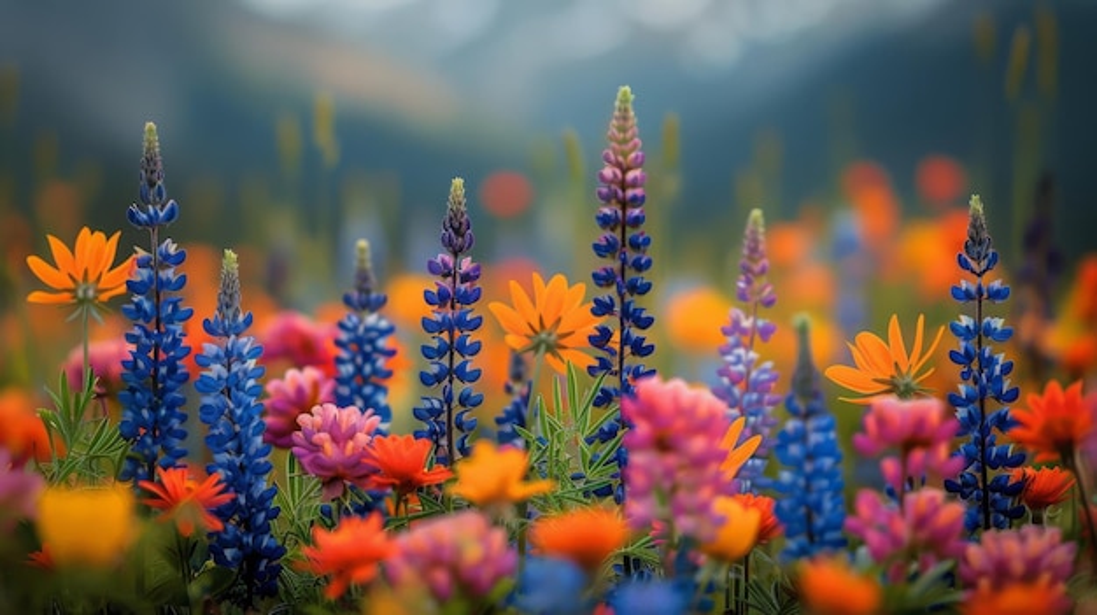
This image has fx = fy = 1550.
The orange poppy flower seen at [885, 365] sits 32.6 in from the camera.
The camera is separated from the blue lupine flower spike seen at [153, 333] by 32.7 in.
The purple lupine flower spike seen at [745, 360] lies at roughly 33.9 in from the camera.
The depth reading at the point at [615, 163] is 32.6 in.
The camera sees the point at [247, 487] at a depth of 31.8 in.
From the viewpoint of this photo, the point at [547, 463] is 32.7 in away.
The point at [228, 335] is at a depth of 32.3 in.
